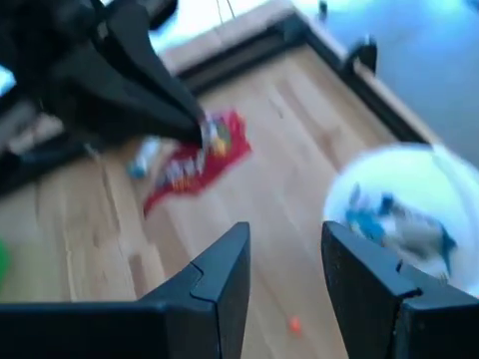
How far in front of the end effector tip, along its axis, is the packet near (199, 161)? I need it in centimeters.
6.6cm
